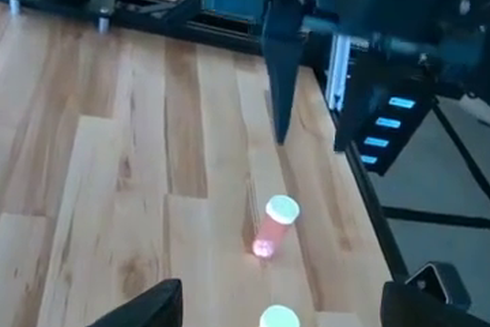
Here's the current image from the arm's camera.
In the gripper's forward direction, the gap from the tips to the small pink bottle measures 257 mm.
In gripper coordinates, the vertical delta from the gripper's pointing axis to the white cap located at (279, 319) is 106 mm down.
For the fingertips to be even with the white cap located at (279, 319), the arm must advance 163 mm.
